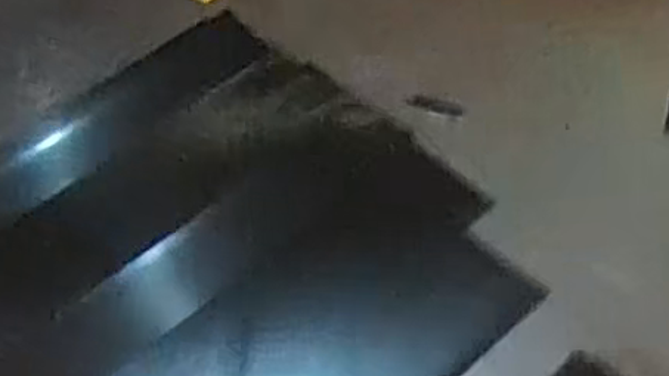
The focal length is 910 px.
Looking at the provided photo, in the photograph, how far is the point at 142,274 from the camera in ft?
1.920

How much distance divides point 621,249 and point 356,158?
0.636 ft

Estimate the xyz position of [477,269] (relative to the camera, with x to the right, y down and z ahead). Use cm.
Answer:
(9.5, 5.4, 60.4)

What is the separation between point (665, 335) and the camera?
0.567 metres

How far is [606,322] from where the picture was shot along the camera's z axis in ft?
1.889

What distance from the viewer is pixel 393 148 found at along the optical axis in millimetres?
674

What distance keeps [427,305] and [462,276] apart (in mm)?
34

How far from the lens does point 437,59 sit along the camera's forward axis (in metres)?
0.734

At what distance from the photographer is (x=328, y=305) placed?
58.2cm

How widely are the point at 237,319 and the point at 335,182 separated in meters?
0.131

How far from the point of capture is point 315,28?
2.548ft

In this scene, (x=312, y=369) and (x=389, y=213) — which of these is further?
(x=389, y=213)

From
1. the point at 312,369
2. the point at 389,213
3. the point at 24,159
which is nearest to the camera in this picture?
the point at 312,369

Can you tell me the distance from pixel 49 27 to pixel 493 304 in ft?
1.461

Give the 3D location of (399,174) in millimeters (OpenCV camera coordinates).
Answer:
(46, -9, 653)

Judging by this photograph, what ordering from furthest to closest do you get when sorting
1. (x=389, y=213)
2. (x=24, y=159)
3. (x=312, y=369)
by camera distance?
(x=24, y=159)
(x=389, y=213)
(x=312, y=369)

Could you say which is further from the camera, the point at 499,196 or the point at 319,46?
the point at 319,46

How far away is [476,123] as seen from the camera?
68.4cm

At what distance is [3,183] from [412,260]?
337mm

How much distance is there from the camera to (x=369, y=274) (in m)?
0.598

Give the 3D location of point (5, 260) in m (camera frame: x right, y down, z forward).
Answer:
(-0.255, 0.056, 0.703)

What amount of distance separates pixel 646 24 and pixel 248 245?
0.382 metres

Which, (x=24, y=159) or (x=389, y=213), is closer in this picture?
(x=389, y=213)
